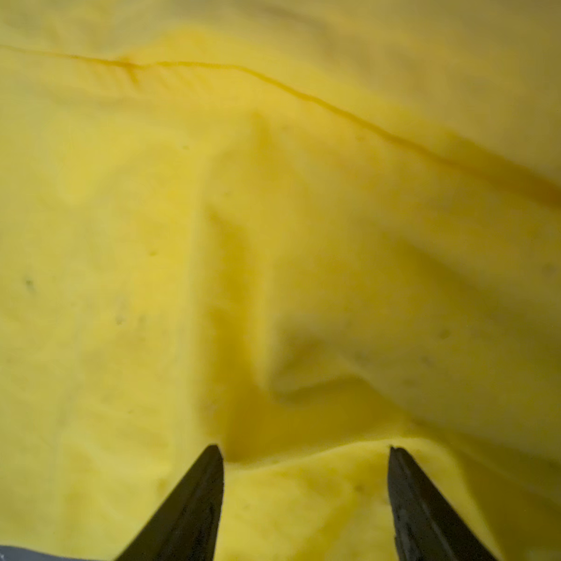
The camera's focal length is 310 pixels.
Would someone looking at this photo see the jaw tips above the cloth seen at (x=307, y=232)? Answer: Nope.
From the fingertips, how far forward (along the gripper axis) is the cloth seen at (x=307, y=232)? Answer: 1.3 in.
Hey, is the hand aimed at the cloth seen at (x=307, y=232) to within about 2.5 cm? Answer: Nope.
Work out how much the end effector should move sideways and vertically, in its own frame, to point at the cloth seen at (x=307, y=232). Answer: Right 0.1 in, up 2.2 in.
